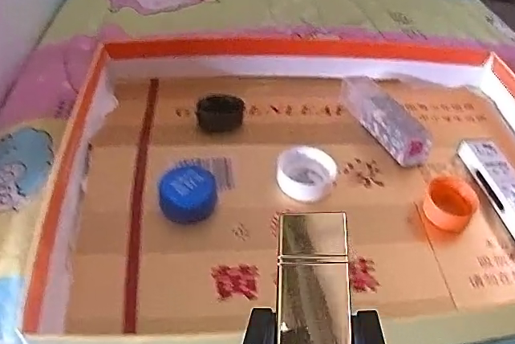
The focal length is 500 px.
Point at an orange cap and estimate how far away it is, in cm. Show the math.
Pixel: (449, 205)
Opposite edges: (425, 195), (475, 212)
Size in the image = √((475 - 425)² + (212 - 195)²) = 53 px
Physical size ≈ 3.0 cm
Depth = focal length · physical size / size in the image = 500 · 3.0 / 53 = 28.3 cm
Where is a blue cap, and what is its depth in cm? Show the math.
Pixel: (187, 190)
Opposite edges: (158, 194), (216, 194)
Size in the image = 216 - 158 = 58 px
Physical size ≈ 2.9 cm
Depth = focal length · physical size / size in the image = 500 · 2.9 / 58 = 25.0 cm
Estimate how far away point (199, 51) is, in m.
0.33
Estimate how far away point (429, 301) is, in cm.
22.7
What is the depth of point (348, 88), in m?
0.33
